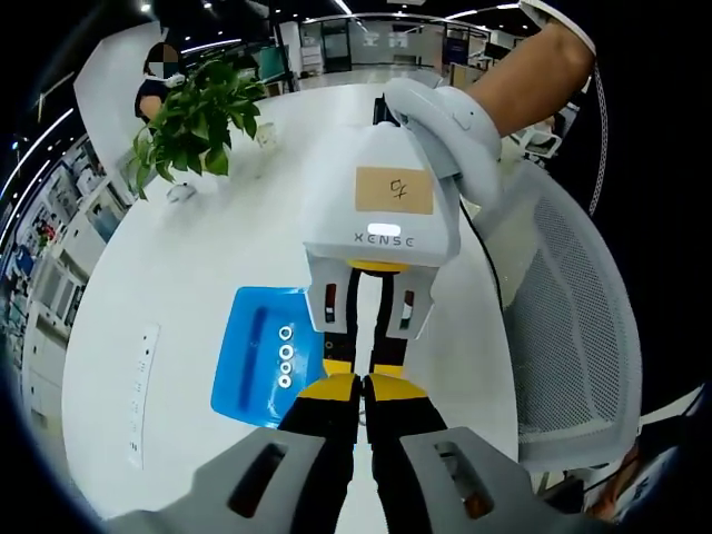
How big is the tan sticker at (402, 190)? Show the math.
Real span ≈ 2.6 cm
Edge pixels: (356, 188), (432, 192)
Span in the image = √((432 - 356)² + (192 - 188)²) = 76 px
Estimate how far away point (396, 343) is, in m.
0.16
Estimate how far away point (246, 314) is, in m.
0.29
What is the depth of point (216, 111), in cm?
34.6
